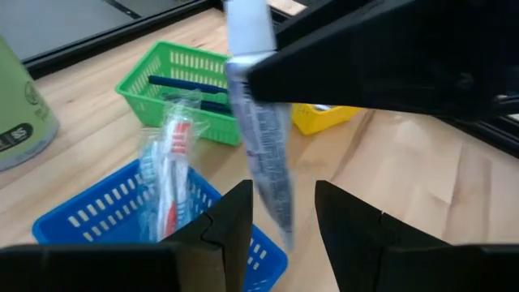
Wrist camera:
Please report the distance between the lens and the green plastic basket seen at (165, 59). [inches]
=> About 13.9 in.
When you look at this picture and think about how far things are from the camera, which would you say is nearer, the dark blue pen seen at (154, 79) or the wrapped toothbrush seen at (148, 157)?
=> The wrapped toothbrush.
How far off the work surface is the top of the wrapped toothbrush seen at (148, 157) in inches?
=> About 3.2 in.
